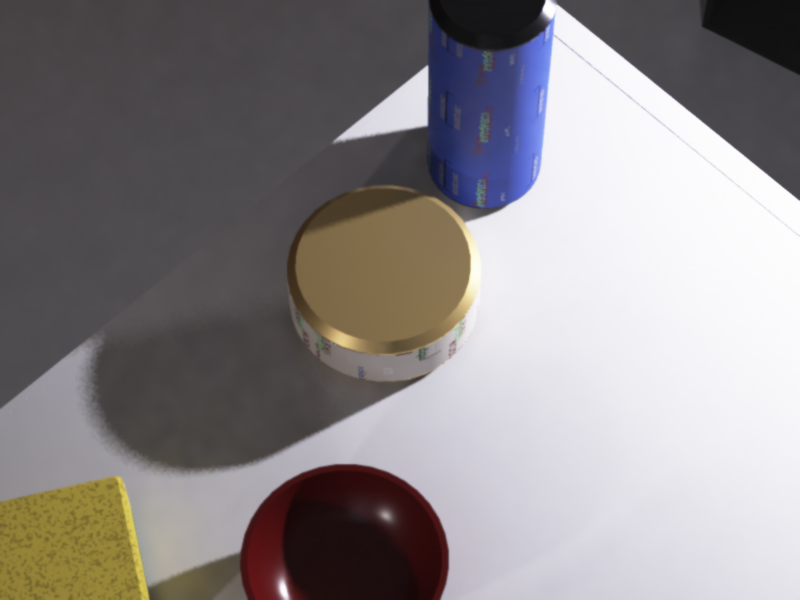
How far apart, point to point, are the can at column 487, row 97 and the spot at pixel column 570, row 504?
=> about 177 mm
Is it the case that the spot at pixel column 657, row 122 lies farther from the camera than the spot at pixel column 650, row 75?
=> no
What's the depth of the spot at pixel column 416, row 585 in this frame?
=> about 918 mm
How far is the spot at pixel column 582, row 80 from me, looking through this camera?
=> about 1050 mm
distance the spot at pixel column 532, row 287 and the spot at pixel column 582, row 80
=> about 116 mm
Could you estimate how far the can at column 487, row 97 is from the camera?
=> about 931 mm
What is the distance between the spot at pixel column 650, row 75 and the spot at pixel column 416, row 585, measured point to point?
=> about 1902 mm
